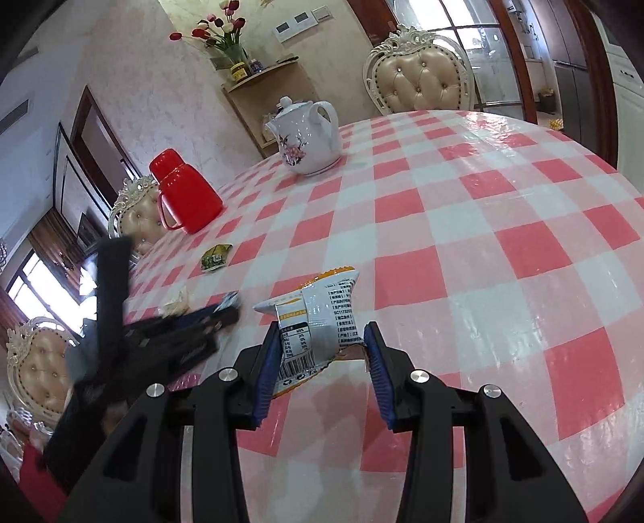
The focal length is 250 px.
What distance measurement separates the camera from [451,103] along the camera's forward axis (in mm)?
793

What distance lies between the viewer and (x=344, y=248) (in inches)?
9.94

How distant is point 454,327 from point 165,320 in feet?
0.847

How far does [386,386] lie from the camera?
0.248ft

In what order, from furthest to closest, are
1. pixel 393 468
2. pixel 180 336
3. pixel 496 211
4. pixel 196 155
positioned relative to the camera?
pixel 196 155, pixel 496 211, pixel 180 336, pixel 393 468

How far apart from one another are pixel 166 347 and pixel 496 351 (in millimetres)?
215

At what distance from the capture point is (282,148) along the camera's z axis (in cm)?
44.6

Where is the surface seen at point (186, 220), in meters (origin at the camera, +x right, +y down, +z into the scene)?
(-0.357, -0.123, 0.571)

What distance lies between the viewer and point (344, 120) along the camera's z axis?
3.989 ft

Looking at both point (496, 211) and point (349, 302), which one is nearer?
point (349, 302)

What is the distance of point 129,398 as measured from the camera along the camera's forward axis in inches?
4.10

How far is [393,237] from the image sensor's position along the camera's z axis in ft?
0.757

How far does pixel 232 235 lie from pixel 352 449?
0.407m

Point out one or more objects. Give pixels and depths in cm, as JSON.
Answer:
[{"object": "silver-and-orange snack packet", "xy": [318, 318], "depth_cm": 11.0}]

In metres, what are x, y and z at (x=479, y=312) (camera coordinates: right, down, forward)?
(0.102, 0.029, 0.137)

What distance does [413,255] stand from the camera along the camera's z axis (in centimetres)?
20.2

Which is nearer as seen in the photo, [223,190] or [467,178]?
[467,178]

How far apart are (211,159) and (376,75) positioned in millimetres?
993
